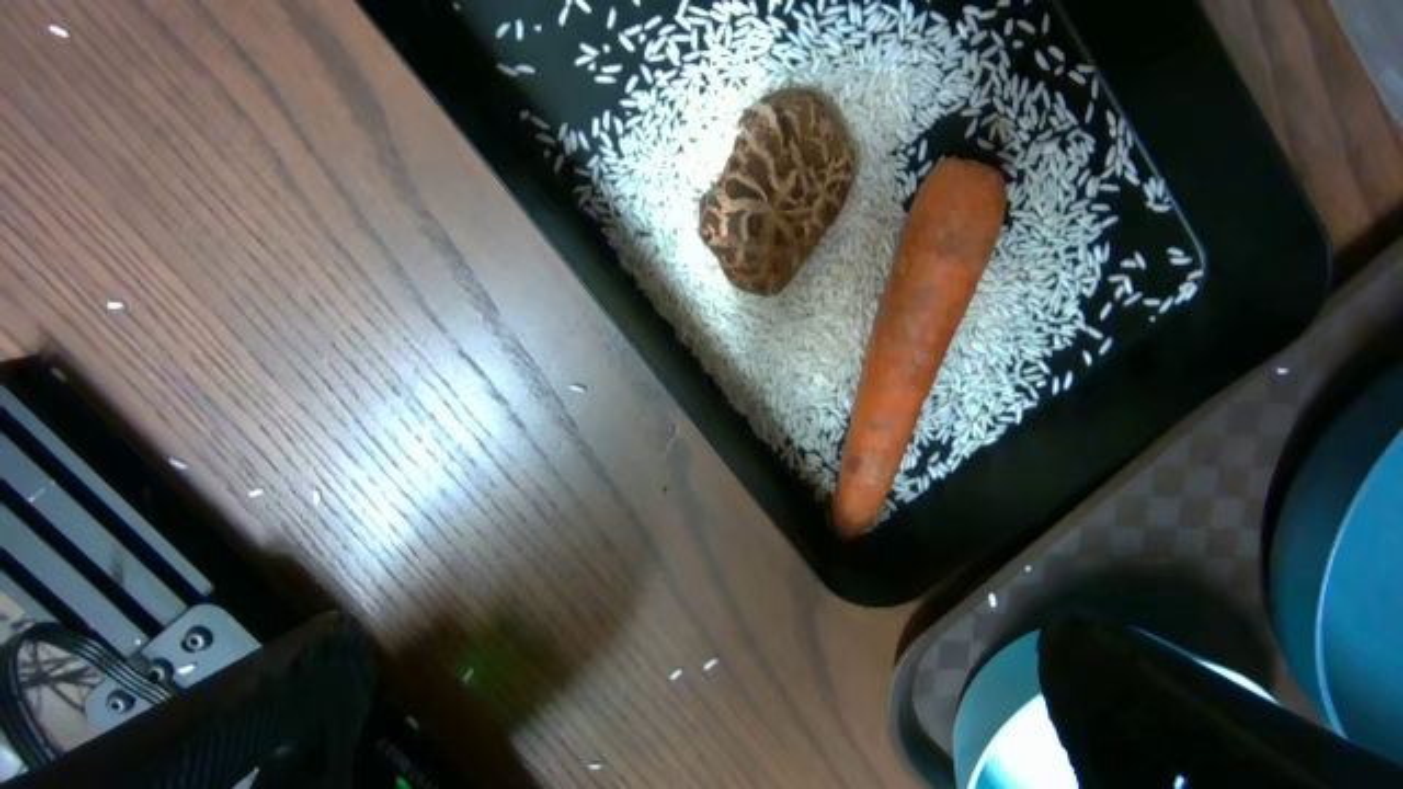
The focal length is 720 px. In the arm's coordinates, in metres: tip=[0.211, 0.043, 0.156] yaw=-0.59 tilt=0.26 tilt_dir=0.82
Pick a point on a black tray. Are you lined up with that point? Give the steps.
Black tray: at (952, 535)
Spot straight below the gripper: (685, 407)
Error right in the image ≈ 0.094 m
Error up in the image ≈ -0.045 m
Image right, in the arm's axes = (cos(yaw), sin(yaw)) = (cos(-0.59), sin(-0.59)) = (0.831, -0.556)
Image up, in the arm's axes = (-sin(yaw), cos(yaw)) = (0.556, 0.831)
Move = error right × image right + error up × image up = 0.094 × (0.831, -0.556) + (-0.045) × (0.556, 0.831) = (0.053, -0.090) m
New position = tip + move = (0.211, 0.043) + (0.053, -0.090) = (0.264, -0.047) m
Length of the move = √(0.053² + (-0.090)²) = 0.104 m
Lined up (within 0.02 m)? 0.104 ≥ 0.02, so no
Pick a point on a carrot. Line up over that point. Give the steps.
Carrot: at (961, 200)
Spot straight below the gripper: (685, 407)
Error right in the image ≈ 0.083 m
Error up in the image ≈ 0.067 m
Image right, in the arm's axes = (cos(yaw), sin(yaw)) = (cos(-0.59), sin(-0.59)) = (0.831, -0.556)
Image up, in the arm's axes = (-sin(yaw), cos(yaw)) = (0.556, 0.831)
Move = error right × image right + error up × image up = 0.083 × (0.831, -0.556) + 0.067 × (0.556, 0.831) = (0.106, 0.010) m
New position = tip + move = (0.211, 0.043) + (0.106, 0.010) = (0.317, 0.053) m
Length of the move = √(0.106² + 0.010²) = 0.106 m
Lined up already (within 0.02 m)? 0.106 ≥ 0.02, so no
